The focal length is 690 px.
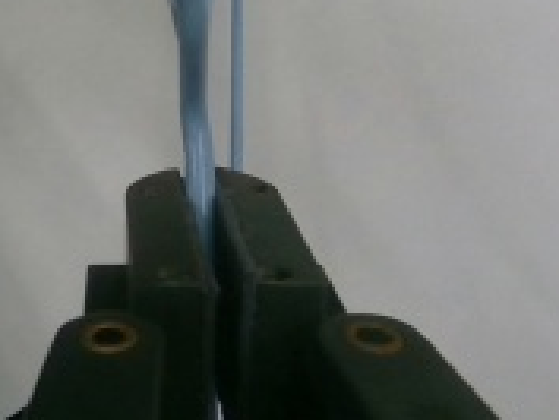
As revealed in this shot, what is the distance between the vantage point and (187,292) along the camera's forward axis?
0.078 meters

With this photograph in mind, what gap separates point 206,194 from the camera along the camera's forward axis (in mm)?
111

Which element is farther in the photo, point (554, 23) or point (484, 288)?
point (554, 23)

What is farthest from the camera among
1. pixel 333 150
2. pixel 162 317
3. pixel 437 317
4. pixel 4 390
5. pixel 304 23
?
pixel 304 23

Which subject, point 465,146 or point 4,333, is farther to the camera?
point 465,146

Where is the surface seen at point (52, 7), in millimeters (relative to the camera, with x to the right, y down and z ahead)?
(-100, -90, 291)

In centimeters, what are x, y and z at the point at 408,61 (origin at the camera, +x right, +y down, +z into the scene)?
(5.0, -5.9, 28.9)

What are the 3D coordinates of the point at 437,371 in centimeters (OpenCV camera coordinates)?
(1.5, 1.6, 7.2)

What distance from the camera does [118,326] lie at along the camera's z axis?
7.3cm

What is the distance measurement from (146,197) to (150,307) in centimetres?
2.9

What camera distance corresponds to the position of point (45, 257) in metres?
0.240

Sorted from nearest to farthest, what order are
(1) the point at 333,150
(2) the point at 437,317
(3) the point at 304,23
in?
(2) the point at 437,317, (1) the point at 333,150, (3) the point at 304,23

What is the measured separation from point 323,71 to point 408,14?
0.046 meters

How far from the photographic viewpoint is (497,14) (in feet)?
0.991

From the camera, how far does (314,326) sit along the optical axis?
79 millimetres

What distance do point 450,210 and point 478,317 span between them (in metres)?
0.039

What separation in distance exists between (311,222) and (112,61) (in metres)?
0.107

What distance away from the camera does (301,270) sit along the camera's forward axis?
83mm

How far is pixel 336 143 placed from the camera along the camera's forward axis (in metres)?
0.269

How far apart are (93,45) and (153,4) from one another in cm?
3.3

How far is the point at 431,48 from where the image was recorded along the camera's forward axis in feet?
0.958

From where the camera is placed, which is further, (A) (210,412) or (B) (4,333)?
(B) (4,333)

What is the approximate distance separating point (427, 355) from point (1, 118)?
23.5 centimetres
